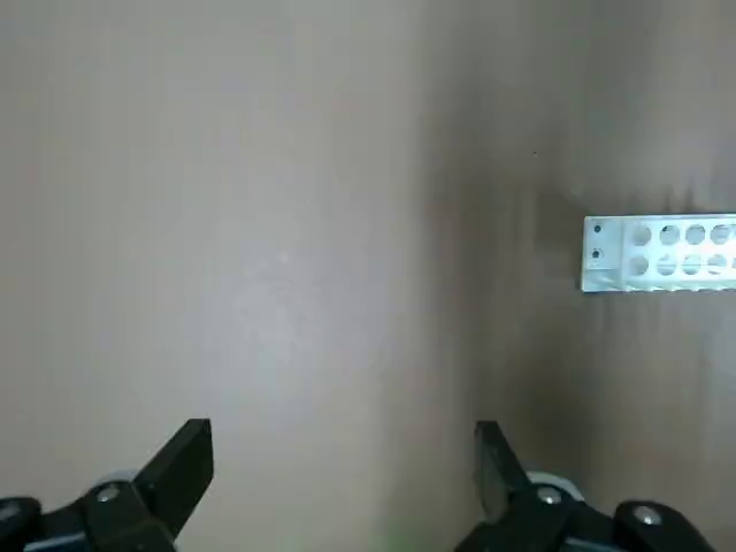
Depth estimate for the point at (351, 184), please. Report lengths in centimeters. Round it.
58 cm
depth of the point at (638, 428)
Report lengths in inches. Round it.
25 in
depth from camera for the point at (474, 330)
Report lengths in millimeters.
612 mm
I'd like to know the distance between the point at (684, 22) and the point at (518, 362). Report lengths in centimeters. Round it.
47 cm
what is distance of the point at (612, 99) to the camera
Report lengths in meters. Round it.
0.56 m
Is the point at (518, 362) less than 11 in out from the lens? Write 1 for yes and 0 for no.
0
